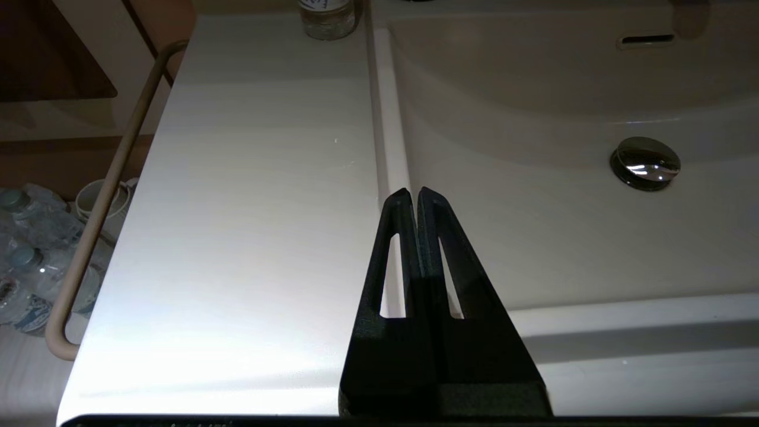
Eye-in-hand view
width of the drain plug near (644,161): 7 cm
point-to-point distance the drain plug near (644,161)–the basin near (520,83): 17 cm
